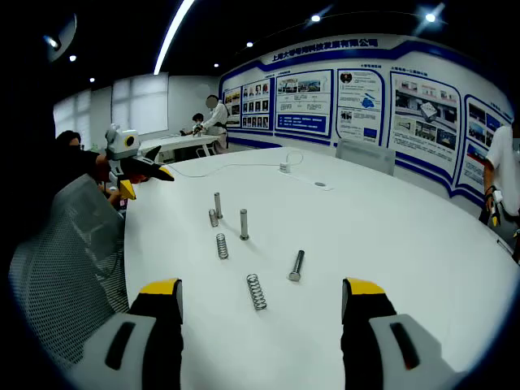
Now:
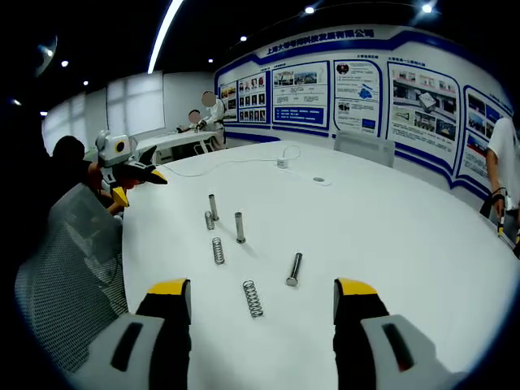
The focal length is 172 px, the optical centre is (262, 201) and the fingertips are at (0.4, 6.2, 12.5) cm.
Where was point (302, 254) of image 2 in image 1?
[304, 252]
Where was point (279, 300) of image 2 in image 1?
[282, 295]
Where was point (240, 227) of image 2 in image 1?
[245, 225]
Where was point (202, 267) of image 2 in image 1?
[205, 262]
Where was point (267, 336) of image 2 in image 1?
[270, 330]
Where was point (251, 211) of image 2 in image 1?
[254, 211]
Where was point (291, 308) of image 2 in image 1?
[294, 302]
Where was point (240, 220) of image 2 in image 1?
[245, 217]
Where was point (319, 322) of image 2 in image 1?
[322, 318]
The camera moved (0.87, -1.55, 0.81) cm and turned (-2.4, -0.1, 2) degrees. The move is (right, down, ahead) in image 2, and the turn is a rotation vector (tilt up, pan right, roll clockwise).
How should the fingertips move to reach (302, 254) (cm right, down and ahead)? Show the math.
Same point in image 1: (304, 252)
Lens distortion: too large to triangulate
Estimated depth ≈ 26.8 cm
Right of the camera ≈ 6.5 cm
Down from the camera ≈ 8.8 cm
Offset = (right, down, depth) - fingertips = (6.5, 8.8, 26.8) - (0.4, 6.2, 12.5) = (6.1, 2.6, 14.3) cm
Is that point where the fingertips would close? no
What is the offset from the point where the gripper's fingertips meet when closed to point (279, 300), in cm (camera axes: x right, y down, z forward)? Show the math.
Same point in image 1: (282, 295)
Lens distortion: too large to triangulate
Estimated depth ≈ 19.6 cm
Right of the camera ≈ 2.2 cm
Down from the camera ≈ 12.8 cm
Offset = (right, down, depth) - fingertips = (2.2, 12.8, 19.6) - (0.4, 6.2, 12.5) = (1.8, 6.6, 7.1) cm
Is that point where the fingertips would close? no
